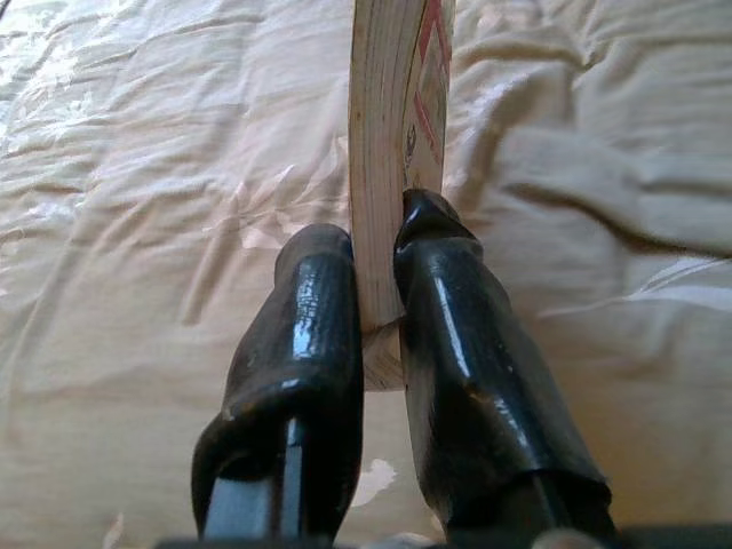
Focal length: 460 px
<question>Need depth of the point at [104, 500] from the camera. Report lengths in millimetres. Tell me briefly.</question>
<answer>About 271 millimeters.</answer>
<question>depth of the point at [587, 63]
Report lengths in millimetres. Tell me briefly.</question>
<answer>It's roughly 340 millimeters from the lens.</answer>
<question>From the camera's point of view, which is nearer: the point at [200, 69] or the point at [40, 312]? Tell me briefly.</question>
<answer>The point at [40, 312], I think.</answer>
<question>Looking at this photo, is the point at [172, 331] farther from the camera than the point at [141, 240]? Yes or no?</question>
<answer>no</answer>
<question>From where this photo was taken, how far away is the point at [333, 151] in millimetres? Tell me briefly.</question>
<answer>355 millimeters or so.</answer>
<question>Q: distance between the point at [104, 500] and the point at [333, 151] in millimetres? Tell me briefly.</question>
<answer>It's about 277 millimeters.</answer>
